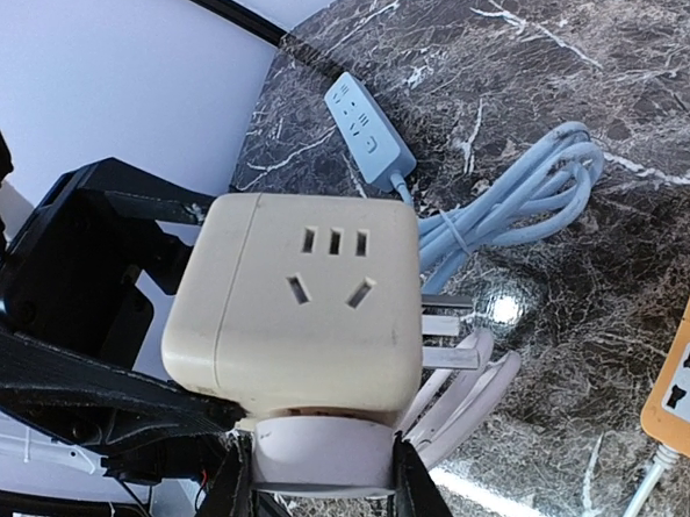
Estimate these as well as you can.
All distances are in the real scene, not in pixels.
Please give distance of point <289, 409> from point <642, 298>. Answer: 20.4cm.
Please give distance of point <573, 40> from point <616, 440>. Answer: 28.1cm.
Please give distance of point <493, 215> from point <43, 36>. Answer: 72.9cm.
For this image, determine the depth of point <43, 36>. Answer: 46.0cm.
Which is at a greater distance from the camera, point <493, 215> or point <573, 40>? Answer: Point <573, 40>.
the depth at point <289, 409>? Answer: 8.4cm.
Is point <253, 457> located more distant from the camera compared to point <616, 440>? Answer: No.
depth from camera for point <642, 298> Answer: 18.0cm.
